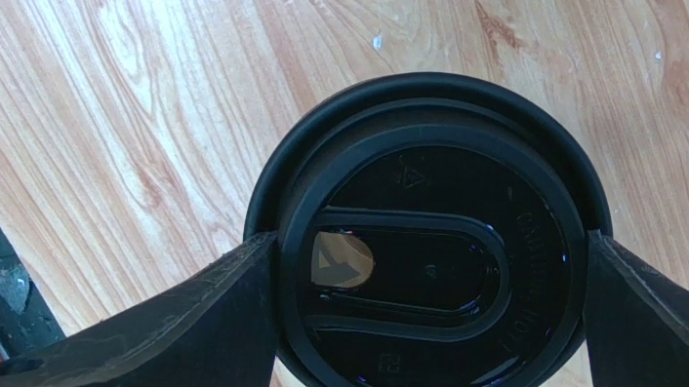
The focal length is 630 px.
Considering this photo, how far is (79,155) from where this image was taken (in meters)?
0.251

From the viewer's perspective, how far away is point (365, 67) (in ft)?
0.773

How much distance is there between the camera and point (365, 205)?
0.140 m

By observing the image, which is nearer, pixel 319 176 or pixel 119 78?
pixel 319 176

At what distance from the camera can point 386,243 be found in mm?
143

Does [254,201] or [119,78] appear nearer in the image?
[254,201]

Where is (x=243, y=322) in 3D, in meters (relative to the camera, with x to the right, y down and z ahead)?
(-0.018, 0.024, 0.123)

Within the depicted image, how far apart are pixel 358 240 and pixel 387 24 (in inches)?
4.54

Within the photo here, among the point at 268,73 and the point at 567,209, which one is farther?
the point at 268,73

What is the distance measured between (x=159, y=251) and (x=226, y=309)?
0.153 meters

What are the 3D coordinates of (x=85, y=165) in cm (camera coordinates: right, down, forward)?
(-9.6, -1.1, 25.2)

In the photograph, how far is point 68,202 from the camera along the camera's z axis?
0.255m

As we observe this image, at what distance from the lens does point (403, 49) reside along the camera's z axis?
233 millimetres

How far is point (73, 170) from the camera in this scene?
0.252 meters

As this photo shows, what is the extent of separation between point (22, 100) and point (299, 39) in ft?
0.342

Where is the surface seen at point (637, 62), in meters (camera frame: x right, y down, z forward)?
(0.113, -0.050, 0.228)

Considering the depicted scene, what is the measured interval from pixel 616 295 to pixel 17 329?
262 mm

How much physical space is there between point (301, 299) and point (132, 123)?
5.36 inches

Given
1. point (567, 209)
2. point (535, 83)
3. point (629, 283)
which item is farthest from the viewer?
point (535, 83)

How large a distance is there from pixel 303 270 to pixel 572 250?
0.060 meters

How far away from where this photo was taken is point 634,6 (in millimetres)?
223

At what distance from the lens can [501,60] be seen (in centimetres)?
23.1

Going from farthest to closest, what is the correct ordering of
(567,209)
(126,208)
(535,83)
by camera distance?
(126,208) → (535,83) → (567,209)
